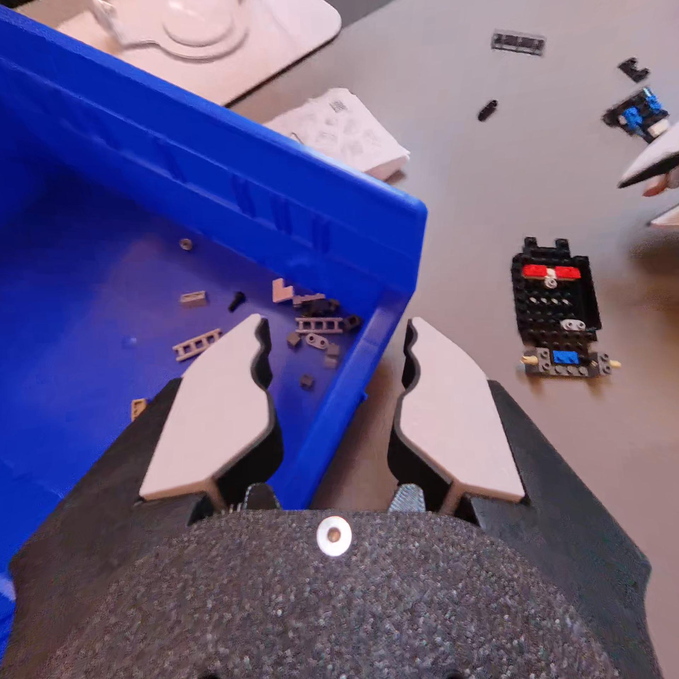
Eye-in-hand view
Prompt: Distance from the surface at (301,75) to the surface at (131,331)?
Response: roughly 26.5 cm

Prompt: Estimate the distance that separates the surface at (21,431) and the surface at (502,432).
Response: roughly 26.0 cm

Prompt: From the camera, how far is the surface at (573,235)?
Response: roughly 22.7 cm

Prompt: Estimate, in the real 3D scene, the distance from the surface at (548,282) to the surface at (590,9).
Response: roughly 32.8 cm

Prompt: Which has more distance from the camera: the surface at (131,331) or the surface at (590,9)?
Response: the surface at (590,9)

